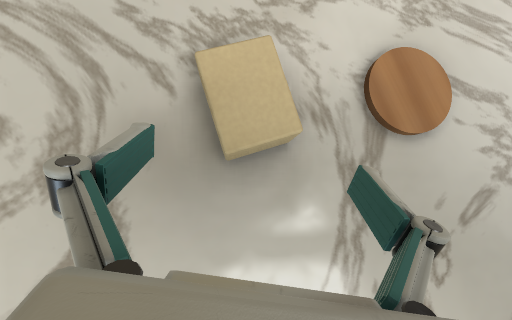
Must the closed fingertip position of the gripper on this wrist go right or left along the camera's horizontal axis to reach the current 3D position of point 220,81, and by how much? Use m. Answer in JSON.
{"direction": "left", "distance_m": 0.031}

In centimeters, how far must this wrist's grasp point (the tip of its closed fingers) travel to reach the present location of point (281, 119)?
5.0

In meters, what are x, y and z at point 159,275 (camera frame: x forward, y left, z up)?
(0.223, 0.090, -0.108)

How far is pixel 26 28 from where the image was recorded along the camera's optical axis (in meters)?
0.235

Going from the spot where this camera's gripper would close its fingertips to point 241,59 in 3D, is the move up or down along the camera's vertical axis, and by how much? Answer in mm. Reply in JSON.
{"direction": "up", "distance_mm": 86}

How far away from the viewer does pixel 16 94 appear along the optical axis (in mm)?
227

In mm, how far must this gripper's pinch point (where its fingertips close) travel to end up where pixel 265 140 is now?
32

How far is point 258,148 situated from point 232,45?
0.092m

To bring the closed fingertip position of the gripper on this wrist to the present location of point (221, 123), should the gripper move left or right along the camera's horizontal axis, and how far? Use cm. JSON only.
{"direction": "left", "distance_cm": 2.9}

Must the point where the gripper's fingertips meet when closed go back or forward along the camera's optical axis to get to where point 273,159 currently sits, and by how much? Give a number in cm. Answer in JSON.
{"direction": "forward", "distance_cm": 7.6}

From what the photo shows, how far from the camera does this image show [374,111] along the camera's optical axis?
0.262 meters

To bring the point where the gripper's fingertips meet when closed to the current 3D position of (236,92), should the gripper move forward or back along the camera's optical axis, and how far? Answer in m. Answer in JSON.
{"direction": "forward", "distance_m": 0.028}

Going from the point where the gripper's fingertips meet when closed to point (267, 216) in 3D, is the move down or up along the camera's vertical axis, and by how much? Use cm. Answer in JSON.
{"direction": "down", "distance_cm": 5.7}

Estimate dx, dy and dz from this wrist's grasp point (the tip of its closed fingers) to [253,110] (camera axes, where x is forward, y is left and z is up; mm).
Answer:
(28, 3, 41)

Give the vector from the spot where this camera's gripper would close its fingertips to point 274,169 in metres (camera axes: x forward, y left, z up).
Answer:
(0.075, -0.018, -0.010)

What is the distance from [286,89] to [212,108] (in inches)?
2.57

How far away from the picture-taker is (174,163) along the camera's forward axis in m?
0.237

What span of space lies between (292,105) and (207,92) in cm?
7.2

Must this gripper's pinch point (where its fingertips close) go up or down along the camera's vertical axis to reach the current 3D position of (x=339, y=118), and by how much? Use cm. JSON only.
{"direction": "up", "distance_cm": 4.5}

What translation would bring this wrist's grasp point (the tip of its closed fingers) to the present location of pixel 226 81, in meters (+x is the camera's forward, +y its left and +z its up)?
(0.028, 0.026, 0.066)
